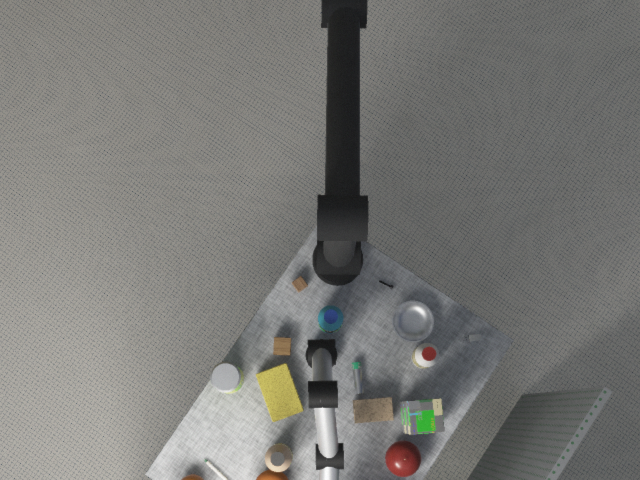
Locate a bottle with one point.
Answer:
[330,319]

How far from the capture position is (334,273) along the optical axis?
2.531 meters

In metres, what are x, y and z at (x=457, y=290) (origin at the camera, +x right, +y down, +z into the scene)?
(0.419, 0.154, 3.558)

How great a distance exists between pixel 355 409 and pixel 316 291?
28.0 cm

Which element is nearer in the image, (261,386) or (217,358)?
(261,386)

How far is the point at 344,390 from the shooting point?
260.6 cm

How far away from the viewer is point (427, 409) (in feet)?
7.824

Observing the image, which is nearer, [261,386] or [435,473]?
[261,386]

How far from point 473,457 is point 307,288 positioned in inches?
43.85

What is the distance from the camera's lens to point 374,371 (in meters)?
2.613

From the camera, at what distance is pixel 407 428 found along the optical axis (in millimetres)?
2454

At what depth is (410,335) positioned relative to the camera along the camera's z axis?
261.9 cm

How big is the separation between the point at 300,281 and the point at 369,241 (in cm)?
98.7

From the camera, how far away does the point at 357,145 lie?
88.63 inches

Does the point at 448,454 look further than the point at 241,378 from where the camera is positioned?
Yes

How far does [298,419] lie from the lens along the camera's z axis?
259.7cm

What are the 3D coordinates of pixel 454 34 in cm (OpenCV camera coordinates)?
(42.4, -64.8, 367.8)

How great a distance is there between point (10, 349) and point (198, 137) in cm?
86.2
